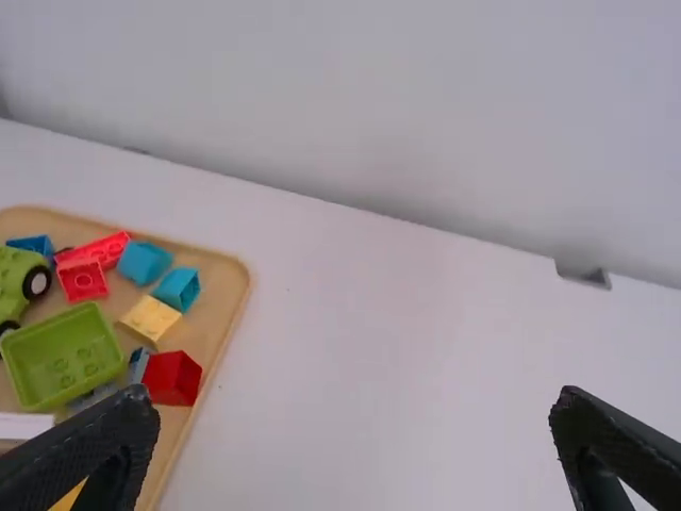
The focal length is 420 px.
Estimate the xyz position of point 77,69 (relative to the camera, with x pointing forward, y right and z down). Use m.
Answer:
(0.474, -0.314, -0.219)

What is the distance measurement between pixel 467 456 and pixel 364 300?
0.165 m

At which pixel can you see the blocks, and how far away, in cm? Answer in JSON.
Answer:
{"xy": [172, 377], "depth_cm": 30.1}

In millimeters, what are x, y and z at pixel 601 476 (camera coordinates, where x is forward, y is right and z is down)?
(81, 50, 43)

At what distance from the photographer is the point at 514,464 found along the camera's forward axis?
33.3 centimetres

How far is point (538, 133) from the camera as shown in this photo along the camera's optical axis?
1.391 feet

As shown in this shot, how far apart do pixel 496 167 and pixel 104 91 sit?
465 mm

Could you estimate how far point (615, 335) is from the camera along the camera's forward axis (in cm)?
43.9

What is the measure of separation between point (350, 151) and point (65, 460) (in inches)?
17.65

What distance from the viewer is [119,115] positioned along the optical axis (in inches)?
20.04

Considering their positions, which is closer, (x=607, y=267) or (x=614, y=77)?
(x=614, y=77)

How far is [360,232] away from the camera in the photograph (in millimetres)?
478

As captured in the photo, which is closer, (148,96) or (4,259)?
(4,259)

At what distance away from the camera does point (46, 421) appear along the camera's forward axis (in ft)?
0.854

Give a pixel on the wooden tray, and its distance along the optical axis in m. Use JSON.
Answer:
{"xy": [228, 298], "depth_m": 0.390}

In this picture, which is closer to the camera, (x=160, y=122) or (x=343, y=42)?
(x=343, y=42)

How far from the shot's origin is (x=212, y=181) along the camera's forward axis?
1.622 ft

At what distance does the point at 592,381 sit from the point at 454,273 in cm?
16.9

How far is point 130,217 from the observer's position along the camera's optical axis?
0.436 meters
